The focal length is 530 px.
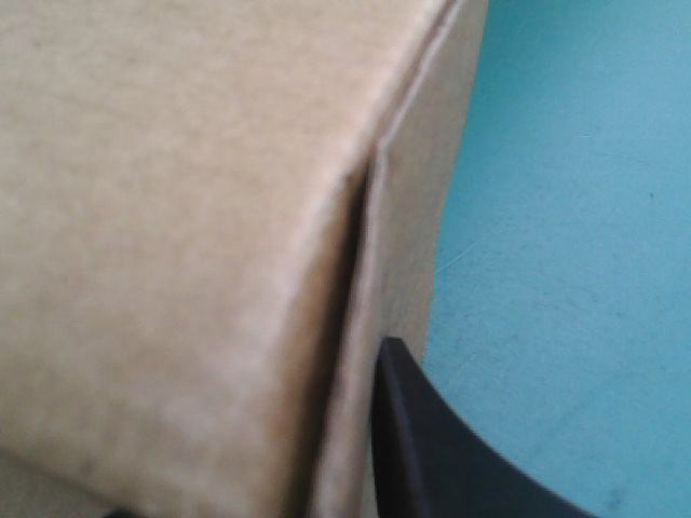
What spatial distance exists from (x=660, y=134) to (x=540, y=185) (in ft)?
0.233

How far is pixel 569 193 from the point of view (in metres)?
0.266

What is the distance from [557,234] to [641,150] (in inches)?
2.71

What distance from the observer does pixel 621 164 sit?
27.2 cm

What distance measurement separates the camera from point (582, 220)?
0.849 ft

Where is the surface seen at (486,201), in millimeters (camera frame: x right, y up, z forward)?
(71, 16, 268)

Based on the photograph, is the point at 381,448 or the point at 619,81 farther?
the point at 619,81

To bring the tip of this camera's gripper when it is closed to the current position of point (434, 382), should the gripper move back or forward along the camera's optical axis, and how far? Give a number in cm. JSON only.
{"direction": "forward", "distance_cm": 10.4}

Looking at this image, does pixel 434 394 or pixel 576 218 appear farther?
pixel 576 218

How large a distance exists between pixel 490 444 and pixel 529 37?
0.761 ft

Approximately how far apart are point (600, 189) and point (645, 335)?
75 millimetres

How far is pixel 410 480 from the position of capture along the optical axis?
0.221 ft

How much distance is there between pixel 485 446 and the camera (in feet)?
0.254

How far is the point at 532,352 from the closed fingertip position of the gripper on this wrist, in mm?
135

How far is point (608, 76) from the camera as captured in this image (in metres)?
0.300

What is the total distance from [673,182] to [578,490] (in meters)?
0.155

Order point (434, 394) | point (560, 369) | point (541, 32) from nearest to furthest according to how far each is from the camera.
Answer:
point (434, 394) → point (560, 369) → point (541, 32)

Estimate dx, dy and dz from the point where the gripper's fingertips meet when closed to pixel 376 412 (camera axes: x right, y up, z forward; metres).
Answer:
(0.005, -0.002, -0.021)

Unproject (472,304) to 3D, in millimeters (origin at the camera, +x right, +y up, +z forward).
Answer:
(58, -32, 242)

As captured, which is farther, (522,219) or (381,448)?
(522,219)

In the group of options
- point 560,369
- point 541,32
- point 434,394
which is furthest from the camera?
point 541,32

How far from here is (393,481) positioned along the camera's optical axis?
0.258 ft

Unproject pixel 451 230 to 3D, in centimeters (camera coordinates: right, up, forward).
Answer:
(5.3, 0.2, 26.1)

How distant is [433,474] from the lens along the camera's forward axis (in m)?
0.069

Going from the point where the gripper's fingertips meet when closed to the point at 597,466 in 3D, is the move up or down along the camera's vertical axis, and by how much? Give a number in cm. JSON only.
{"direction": "down", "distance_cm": 5.8}

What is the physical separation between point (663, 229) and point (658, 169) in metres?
0.034

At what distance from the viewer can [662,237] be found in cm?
25.2
